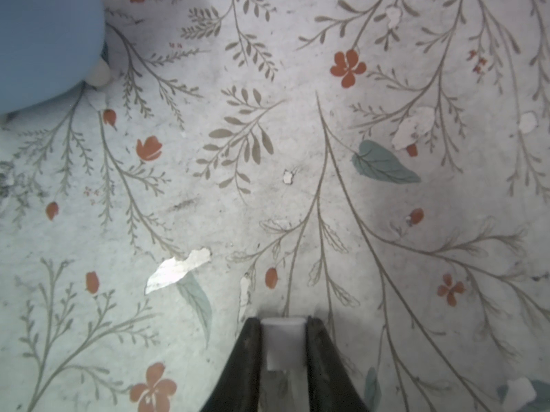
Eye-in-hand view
For point (361, 33) and the small white plastic usb drive located at (283, 342), whose distance to the camera is larger? Given point (361, 33) and the small white plastic usb drive located at (283, 342), the farther one from the lens is point (361, 33).
I want to know how far point (254, 44) is from the camera. Measure in centimetres. Point (254, 44) is at a depth of 11.7 centimeters.
How far does point (272, 168) lie from the point of view of this shot, in centimetres? From the lens, point (272, 168) is about 10.9 centimeters away.
